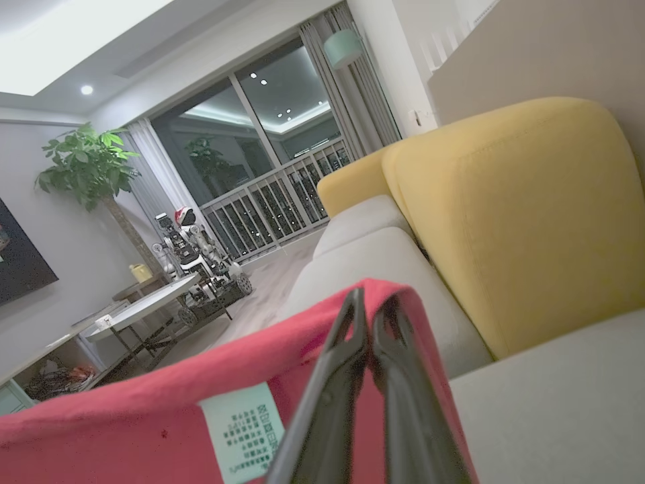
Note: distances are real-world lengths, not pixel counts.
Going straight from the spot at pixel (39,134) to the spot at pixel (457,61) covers 387 centimetres.
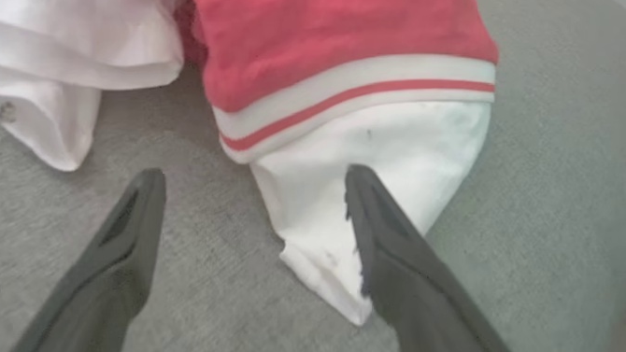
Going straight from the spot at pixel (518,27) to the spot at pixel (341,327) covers 33 centimetres.
